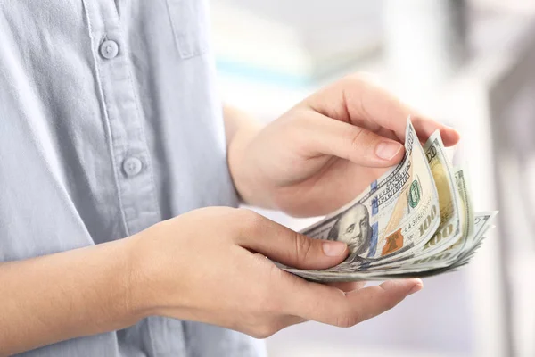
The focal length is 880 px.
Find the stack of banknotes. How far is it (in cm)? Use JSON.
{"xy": [406, 221], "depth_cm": 55.3}
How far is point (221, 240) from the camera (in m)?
0.55
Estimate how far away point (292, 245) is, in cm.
56.3
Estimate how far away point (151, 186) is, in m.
0.62
